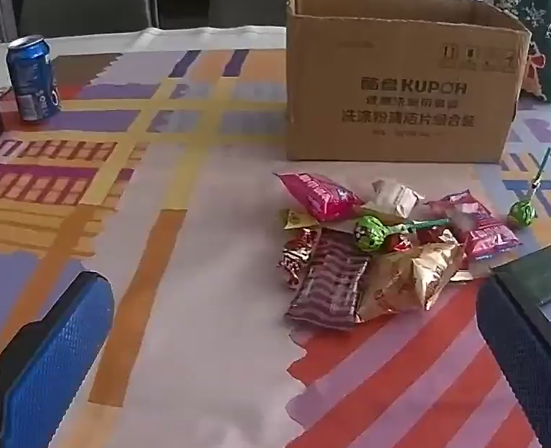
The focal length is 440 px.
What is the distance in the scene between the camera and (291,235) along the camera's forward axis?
0.350 metres

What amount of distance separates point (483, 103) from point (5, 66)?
856 mm

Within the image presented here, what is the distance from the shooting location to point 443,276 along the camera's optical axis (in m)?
0.268

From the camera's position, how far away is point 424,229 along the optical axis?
330 mm

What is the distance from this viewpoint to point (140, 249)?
1.126 feet

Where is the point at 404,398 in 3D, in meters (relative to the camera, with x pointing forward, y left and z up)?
(0.240, -0.074, -0.106)

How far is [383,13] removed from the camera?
1.490 ft

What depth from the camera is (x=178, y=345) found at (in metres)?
0.275

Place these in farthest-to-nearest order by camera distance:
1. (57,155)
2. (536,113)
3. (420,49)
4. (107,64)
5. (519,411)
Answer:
(107,64)
(536,113)
(57,155)
(420,49)
(519,411)

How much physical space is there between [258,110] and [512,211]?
1.061ft

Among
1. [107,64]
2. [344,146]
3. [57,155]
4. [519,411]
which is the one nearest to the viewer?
[519,411]

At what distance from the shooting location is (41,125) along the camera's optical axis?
514 millimetres

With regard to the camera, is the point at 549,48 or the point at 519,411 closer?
the point at 519,411

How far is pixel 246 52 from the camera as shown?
71.1 centimetres

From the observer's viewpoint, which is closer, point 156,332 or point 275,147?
point 156,332

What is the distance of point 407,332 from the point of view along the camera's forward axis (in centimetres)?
27.8

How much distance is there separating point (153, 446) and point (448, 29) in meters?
0.379

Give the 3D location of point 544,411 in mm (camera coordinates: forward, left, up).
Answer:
(71, -52, -40)

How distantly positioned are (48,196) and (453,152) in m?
0.410

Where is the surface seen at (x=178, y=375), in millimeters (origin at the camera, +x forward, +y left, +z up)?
(257, 60, -94)

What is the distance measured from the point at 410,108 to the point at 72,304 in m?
0.361

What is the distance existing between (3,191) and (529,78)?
67.5 centimetres

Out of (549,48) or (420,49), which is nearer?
(420,49)
